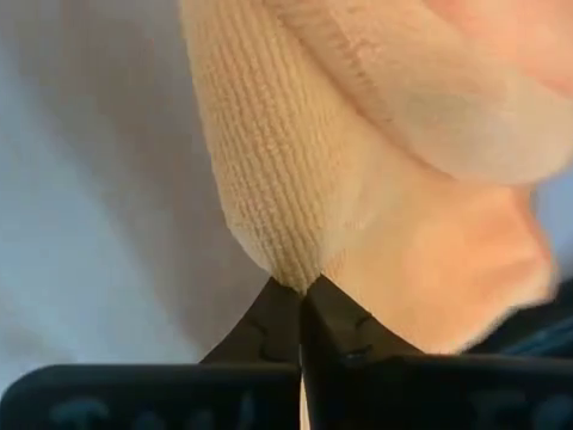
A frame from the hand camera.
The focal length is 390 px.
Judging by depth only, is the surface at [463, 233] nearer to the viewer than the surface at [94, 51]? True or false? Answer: False
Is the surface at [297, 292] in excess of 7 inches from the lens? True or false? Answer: False
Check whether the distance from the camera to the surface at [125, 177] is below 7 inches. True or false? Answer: True
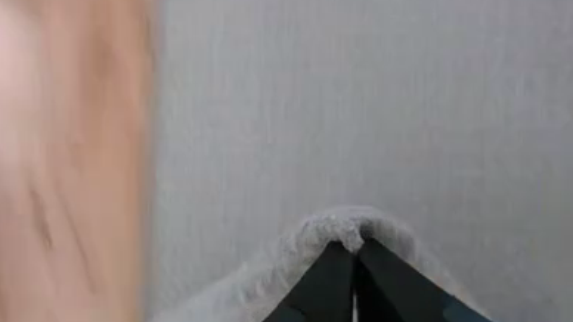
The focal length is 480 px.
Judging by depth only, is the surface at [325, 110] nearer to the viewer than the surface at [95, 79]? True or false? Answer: True
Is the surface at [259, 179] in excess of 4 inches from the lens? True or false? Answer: True
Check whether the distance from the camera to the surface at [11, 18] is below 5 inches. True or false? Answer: False
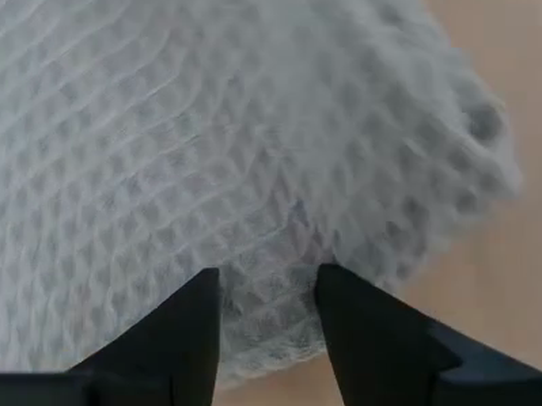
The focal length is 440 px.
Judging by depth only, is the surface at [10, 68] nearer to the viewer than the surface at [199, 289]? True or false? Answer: False
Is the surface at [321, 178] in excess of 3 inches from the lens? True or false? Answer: True
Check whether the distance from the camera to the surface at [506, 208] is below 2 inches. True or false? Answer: False
